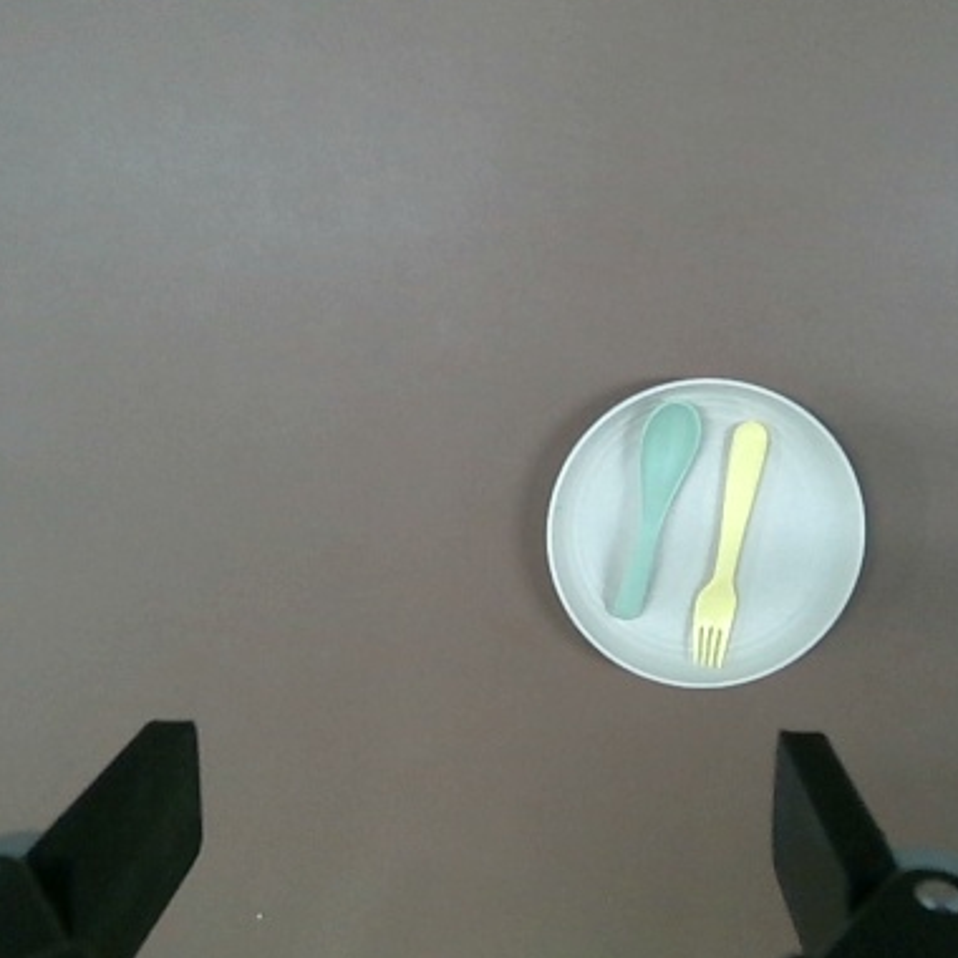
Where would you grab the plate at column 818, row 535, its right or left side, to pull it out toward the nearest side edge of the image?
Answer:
right
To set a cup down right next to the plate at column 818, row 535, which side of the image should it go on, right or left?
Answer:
right
